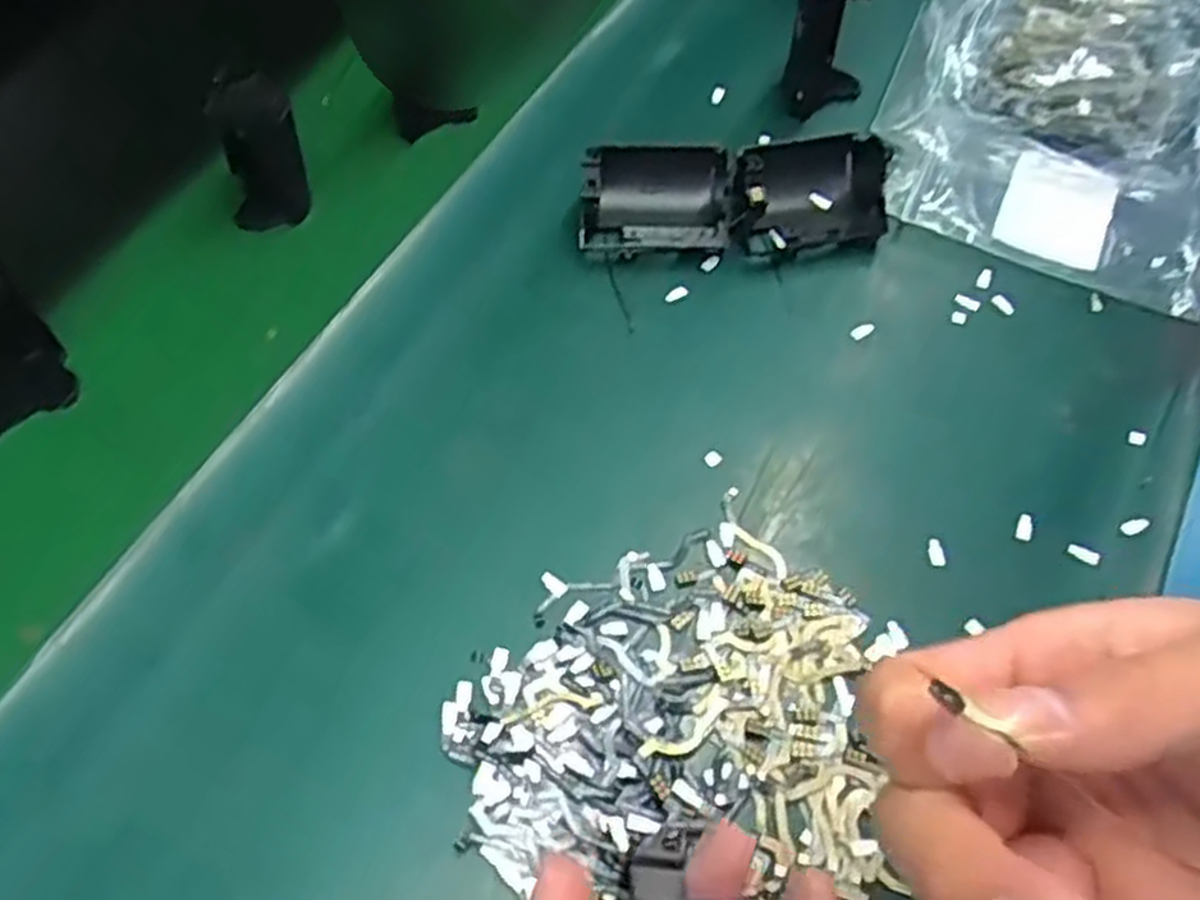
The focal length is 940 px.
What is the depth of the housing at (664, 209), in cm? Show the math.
Edge pixels: (580, 204), (731, 204)
Physical size: about 7.3 cm
Apparent size = 731 - 580 = 151 px
Depth = focal length * physical size / apparent size = 940 * 7.3 / 151 = 45.4 cm
